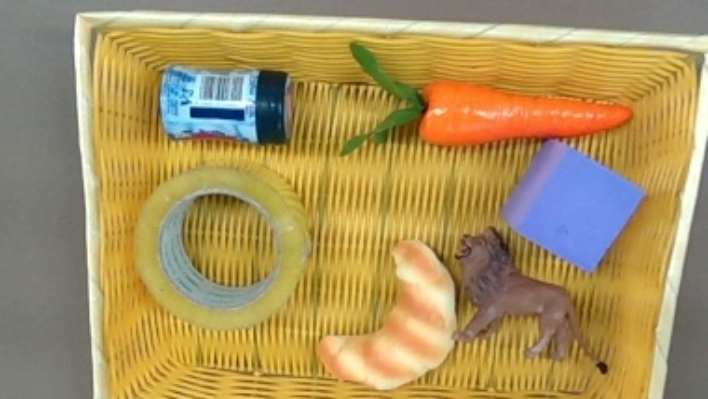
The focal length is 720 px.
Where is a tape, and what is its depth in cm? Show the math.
Position in the image: (204, 302)
Endpoints: (136, 247), (308, 247)
Apparent size = 308 − 136 = 172 px
True size ≈ 11.2 cm
Distance from the camera = focal length × true size ÷ apparent size = 720 × 11.2 ÷ 172 = 46.9 cm
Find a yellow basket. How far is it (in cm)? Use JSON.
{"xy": [248, 392], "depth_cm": 53.7}
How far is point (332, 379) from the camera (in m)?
0.549
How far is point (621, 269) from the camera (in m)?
0.505
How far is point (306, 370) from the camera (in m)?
0.549
